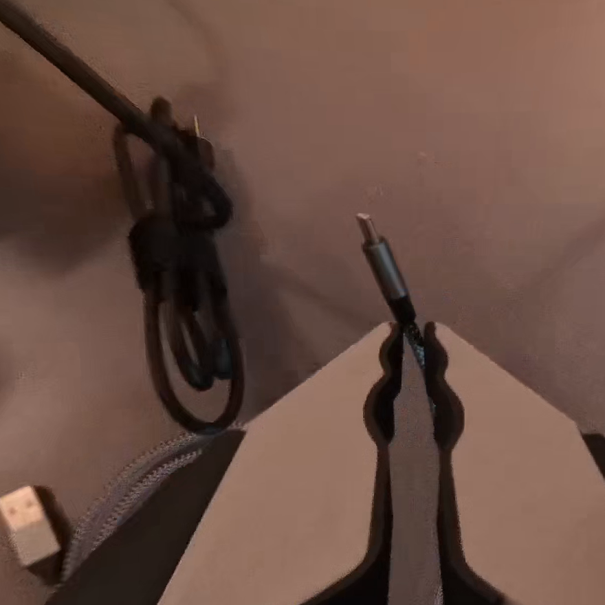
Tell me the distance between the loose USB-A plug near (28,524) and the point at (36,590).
0.9 in
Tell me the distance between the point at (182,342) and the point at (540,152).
7.3 in
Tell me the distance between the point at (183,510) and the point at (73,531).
6.2 in
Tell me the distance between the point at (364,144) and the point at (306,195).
1.5 in
